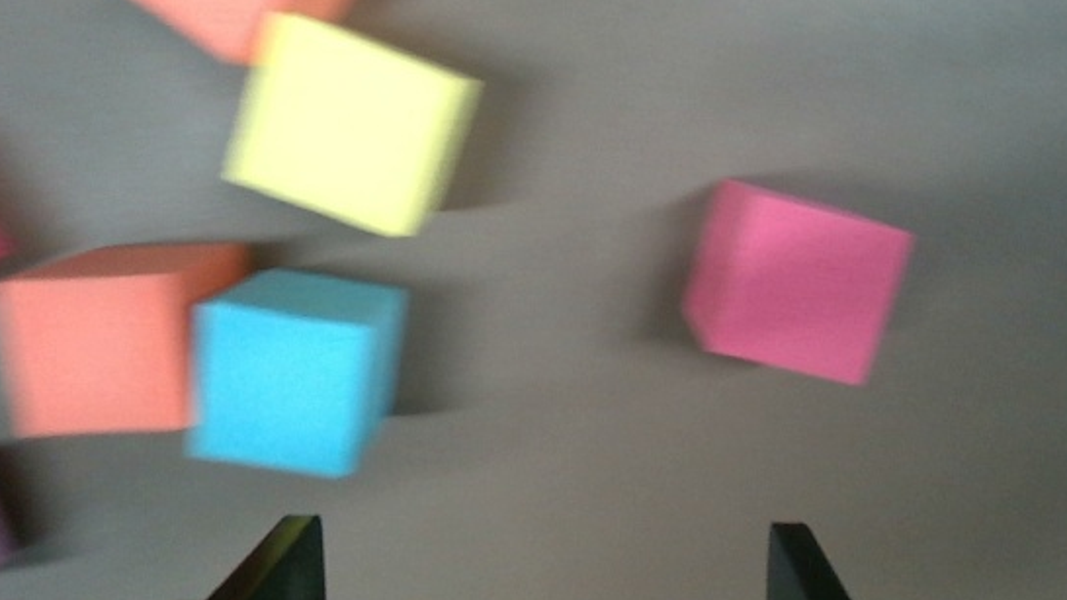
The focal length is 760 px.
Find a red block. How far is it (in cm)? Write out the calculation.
Pixel: (798, 280)
Endpoints: (772, 365), (816, 203)
Apparent size = √((816 - 772)² + (365 - 203)²) = 168 px
Real size ≈ 6.2 cm
Depth = focal length × real size / apparent size = 760 × 6.2 / 168 = 28.0 cm
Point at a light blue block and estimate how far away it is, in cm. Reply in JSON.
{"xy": [294, 370], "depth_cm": 27.7}
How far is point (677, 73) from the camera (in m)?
0.313
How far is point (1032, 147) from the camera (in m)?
0.324
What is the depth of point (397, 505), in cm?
35.5
